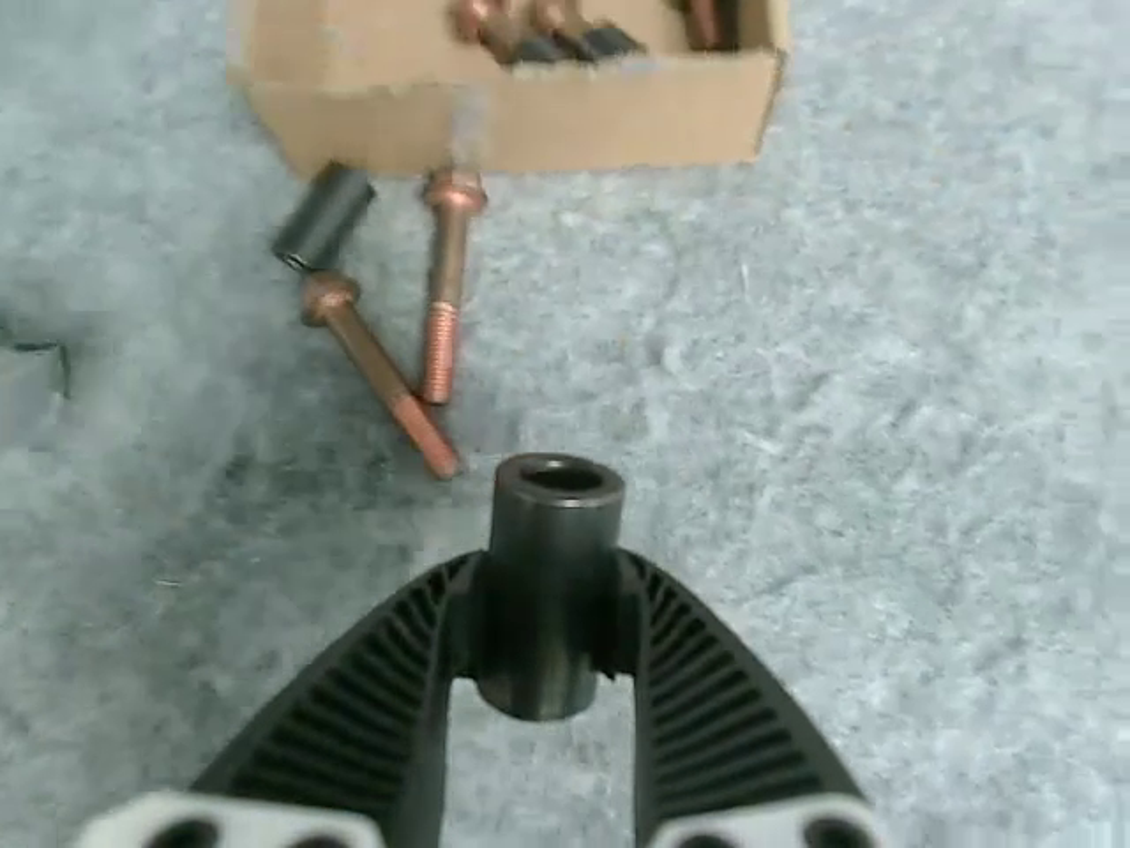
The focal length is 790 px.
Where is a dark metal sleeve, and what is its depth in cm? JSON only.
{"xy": [311, 237], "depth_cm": 24.5}
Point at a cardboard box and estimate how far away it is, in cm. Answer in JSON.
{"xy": [366, 98], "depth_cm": 22.1}
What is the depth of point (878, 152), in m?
0.258
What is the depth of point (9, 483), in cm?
24.2
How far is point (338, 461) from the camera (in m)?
0.238
